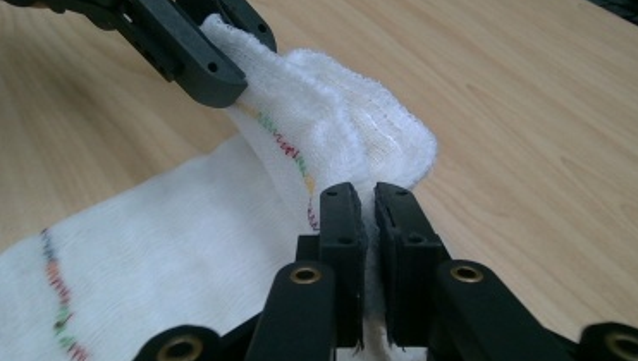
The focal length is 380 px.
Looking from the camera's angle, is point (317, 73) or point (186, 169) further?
point (186, 169)

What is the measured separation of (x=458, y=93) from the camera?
0.24m

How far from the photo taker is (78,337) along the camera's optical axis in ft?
0.49

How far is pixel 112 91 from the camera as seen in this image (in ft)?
0.77

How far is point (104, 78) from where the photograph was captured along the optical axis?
0.786ft

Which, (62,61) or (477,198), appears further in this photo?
(62,61)

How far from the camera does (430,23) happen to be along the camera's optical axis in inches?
11.51

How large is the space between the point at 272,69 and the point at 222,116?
11.7 centimetres

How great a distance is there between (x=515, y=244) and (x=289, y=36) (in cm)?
20.3

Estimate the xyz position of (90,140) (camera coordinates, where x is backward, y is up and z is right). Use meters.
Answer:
(-0.211, 0.022, -0.126)

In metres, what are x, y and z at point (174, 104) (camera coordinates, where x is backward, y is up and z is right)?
(-0.229, 0.046, -0.087)

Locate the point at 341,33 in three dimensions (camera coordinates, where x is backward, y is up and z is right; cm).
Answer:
(-27.9, 10.9, 1.7)

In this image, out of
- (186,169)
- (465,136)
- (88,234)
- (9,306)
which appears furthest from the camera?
(465,136)

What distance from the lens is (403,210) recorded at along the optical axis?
0.265 feet

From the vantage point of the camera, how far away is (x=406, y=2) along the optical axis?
1.013 feet

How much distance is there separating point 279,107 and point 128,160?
0.12 m

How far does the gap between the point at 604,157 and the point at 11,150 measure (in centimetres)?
33.5

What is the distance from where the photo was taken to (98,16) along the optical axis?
118mm

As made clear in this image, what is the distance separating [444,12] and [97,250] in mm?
294

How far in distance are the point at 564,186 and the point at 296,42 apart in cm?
19.7

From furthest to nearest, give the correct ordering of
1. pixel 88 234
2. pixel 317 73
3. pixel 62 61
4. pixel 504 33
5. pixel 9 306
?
1. pixel 504 33
2. pixel 62 61
3. pixel 88 234
4. pixel 9 306
5. pixel 317 73

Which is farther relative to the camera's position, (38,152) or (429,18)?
(429,18)

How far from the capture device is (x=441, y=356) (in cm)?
6.7
